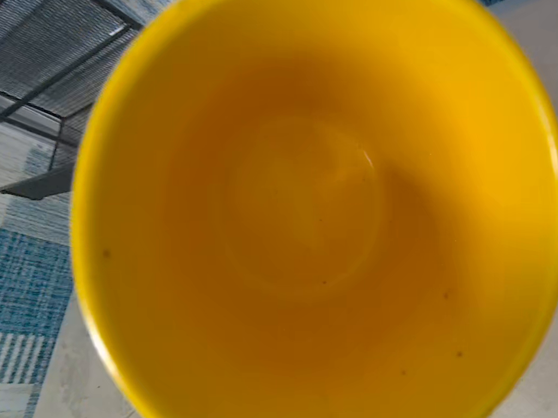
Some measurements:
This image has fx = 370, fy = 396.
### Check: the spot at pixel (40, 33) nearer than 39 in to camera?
Yep

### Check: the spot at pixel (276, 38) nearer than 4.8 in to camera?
Yep

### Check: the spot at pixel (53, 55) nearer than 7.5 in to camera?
Nope

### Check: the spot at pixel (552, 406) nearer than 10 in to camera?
Yep

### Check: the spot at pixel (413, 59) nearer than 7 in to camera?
Yep

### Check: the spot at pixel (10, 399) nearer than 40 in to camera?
Yep

